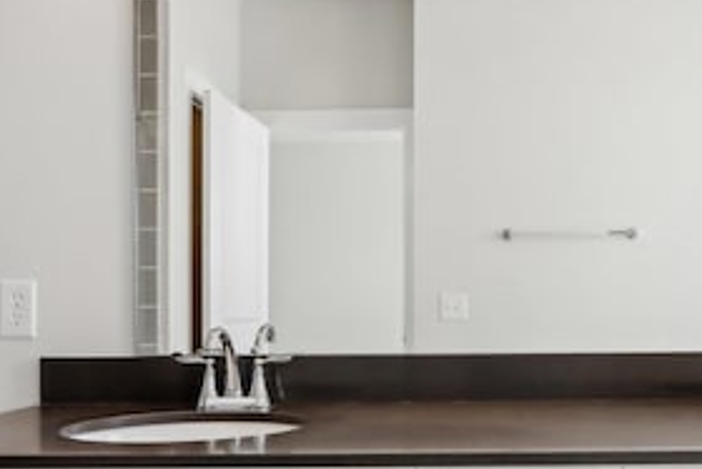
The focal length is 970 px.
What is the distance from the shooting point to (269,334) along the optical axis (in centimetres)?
197

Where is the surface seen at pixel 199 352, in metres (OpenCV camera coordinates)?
(-0.29, 0.24, 1.97)

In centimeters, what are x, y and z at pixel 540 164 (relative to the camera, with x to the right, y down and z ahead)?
(39, -14, 195)

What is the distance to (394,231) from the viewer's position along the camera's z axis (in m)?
1.98

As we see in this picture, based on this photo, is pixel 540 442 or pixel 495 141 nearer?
pixel 540 442

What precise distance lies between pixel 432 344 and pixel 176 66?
2.50 ft

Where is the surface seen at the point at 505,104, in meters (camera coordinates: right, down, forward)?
(0.32, -0.26, 1.97)

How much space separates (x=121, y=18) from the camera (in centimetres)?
210

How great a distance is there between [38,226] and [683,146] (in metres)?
1.30

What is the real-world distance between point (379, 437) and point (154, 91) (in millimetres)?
960

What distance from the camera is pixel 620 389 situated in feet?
6.15

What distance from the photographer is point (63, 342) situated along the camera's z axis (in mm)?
2050

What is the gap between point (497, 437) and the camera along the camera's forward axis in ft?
4.60

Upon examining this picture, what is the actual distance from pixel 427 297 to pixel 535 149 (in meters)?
0.37

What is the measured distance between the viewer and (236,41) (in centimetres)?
207

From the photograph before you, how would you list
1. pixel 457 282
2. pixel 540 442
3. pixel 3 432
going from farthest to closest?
pixel 457 282, pixel 3 432, pixel 540 442

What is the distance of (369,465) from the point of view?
1319 mm

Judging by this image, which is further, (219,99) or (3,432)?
(219,99)

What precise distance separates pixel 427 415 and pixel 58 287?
82 cm

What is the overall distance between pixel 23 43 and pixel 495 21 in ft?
3.07

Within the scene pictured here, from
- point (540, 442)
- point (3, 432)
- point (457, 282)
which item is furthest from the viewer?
point (457, 282)

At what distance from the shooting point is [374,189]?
199cm

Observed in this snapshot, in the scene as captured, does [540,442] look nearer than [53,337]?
Yes
